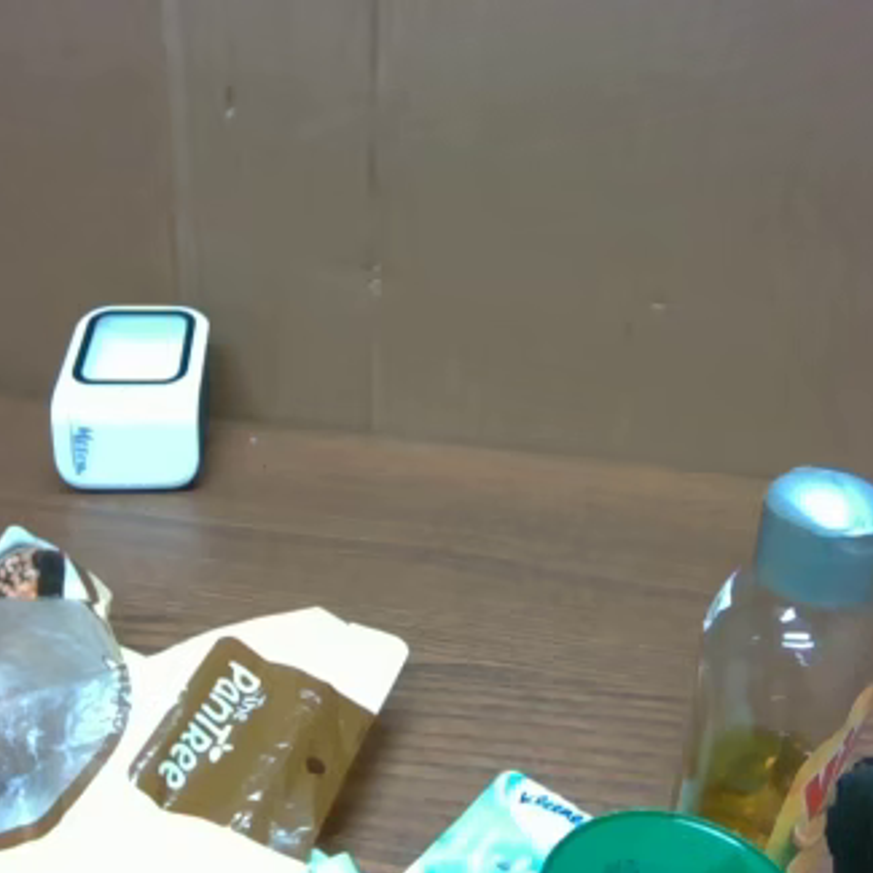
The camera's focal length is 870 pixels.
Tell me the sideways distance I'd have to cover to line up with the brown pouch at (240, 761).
It comes to 5.9 cm left.

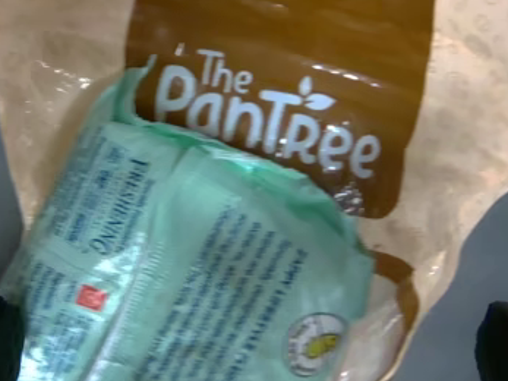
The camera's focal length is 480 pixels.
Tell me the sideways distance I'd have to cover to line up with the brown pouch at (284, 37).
It comes to 1.0 cm right.

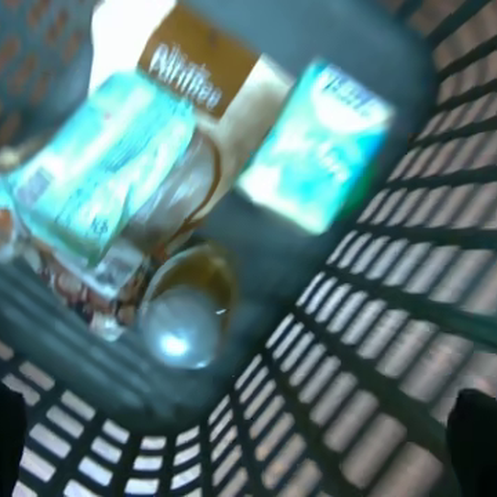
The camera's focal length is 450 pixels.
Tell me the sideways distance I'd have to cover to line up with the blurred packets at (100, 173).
It comes to 7.9 cm left.

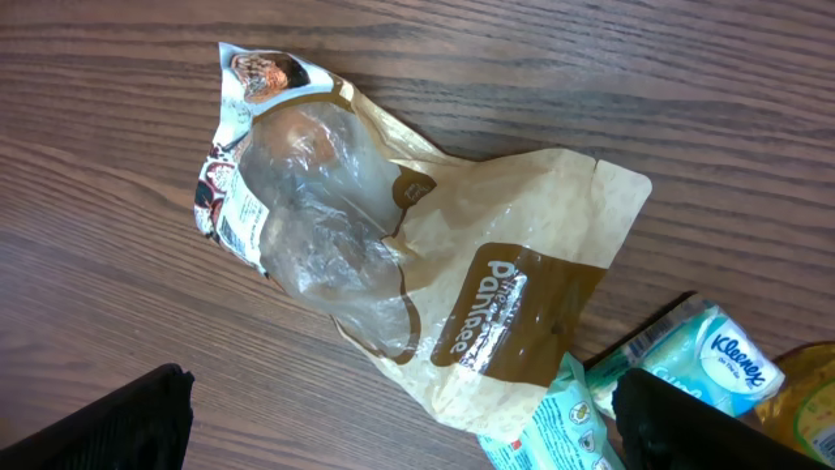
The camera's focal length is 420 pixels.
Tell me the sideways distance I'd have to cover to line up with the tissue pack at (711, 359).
It comes to 13.9 cm right.

